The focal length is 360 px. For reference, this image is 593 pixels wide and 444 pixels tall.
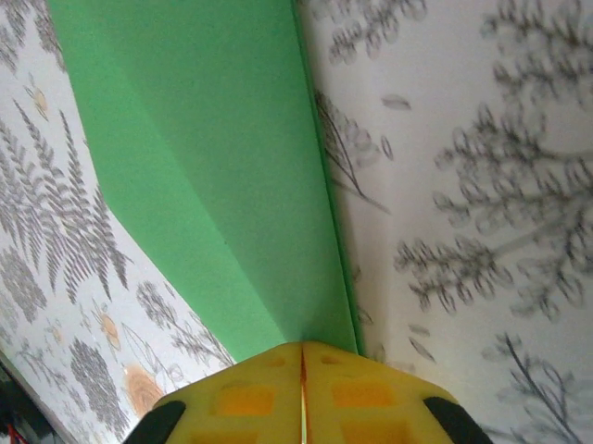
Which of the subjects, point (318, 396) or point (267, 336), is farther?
point (267, 336)

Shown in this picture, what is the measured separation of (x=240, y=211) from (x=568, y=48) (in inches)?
2.75

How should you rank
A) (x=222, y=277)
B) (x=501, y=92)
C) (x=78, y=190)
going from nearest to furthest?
(x=501, y=92), (x=222, y=277), (x=78, y=190)

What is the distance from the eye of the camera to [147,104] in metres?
0.102

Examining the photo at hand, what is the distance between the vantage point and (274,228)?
0.086 meters

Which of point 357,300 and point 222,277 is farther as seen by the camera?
point 222,277

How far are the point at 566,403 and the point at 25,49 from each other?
0.643ft

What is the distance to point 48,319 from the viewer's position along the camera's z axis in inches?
8.54

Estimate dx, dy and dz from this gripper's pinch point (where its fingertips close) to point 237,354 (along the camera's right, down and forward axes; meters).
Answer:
(-0.020, 0.005, 0.017)

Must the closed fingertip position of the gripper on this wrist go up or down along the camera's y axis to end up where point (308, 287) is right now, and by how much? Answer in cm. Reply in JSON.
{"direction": "up", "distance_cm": 2.0}

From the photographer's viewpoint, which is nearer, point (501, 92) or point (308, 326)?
point (501, 92)

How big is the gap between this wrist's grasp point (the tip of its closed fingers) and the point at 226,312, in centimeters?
2.8

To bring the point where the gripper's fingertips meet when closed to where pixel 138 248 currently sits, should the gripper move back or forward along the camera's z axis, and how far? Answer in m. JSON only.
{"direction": "forward", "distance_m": 0.037}

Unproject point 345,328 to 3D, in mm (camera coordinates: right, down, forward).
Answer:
(11, 25, 83)

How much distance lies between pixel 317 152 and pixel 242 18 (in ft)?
0.106

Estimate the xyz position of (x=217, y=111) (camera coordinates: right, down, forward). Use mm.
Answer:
(-20, -26, 87)

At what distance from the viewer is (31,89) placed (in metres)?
0.145

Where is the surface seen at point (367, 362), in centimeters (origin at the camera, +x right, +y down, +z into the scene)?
(1.5, 3.0, 7.7)

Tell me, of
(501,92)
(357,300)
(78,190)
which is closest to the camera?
(501,92)

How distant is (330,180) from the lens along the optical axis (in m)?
0.076

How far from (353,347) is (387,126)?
5.0cm

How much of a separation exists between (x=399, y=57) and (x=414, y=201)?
0.98 inches

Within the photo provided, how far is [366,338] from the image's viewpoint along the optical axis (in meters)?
0.081

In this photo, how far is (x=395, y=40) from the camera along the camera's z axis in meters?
0.061

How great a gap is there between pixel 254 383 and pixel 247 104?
5.9 centimetres

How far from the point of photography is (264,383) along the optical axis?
0.070 m

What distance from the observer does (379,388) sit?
2.73 inches
